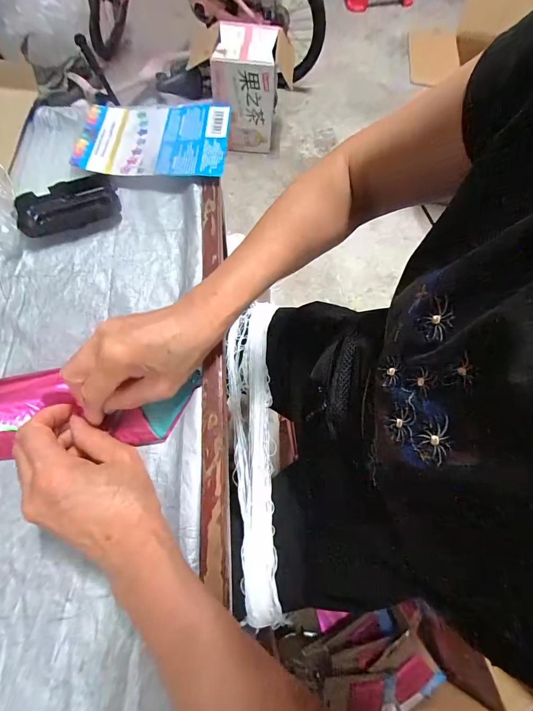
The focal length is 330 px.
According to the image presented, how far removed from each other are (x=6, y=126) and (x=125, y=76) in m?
1.60

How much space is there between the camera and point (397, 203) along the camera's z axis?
0.35 meters

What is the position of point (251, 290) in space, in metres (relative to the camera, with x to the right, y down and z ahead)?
(-0.014, -0.060, 0.307)

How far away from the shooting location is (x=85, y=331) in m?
0.34

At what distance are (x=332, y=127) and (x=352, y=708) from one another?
1.90 m

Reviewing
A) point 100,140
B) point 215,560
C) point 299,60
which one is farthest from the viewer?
point 299,60

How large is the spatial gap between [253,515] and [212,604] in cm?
25.6

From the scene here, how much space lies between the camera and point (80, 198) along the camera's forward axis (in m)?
0.39

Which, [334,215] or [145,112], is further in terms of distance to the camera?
[145,112]

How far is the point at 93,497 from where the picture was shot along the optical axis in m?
0.23

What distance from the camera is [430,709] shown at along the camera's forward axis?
2.219 ft

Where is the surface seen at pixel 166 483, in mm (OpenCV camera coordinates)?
(-88, 113, 292)

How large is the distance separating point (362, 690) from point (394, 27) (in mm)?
2945

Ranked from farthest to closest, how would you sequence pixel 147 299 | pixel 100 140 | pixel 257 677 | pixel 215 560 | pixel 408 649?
pixel 408 649 > pixel 100 140 > pixel 147 299 > pixel 215 560 > pixel 257 677

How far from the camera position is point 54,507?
0.23 metres

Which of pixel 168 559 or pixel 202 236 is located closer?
pixel 168 559

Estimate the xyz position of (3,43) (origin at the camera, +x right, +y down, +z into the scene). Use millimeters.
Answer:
(-1002, -1190, 1265)

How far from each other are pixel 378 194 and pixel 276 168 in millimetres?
1214

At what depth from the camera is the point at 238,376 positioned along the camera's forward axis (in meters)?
0.53

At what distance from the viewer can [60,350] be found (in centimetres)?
33.5

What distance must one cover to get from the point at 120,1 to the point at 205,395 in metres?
1.98

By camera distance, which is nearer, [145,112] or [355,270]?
[145,112]

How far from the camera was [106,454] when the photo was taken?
0.27 m
